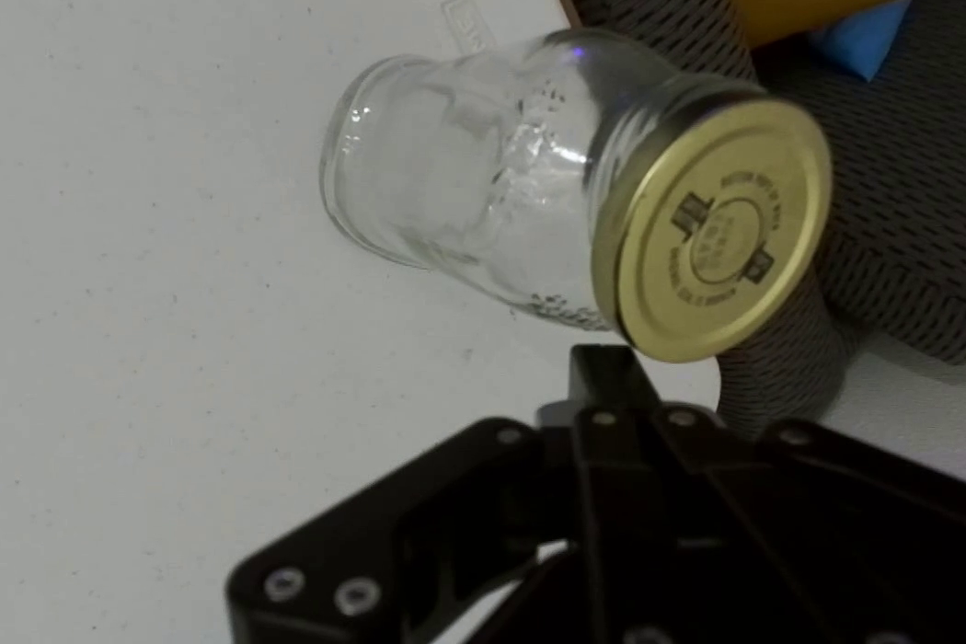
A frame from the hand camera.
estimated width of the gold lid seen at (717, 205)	6.4cm.
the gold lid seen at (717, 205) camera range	15.2cm.
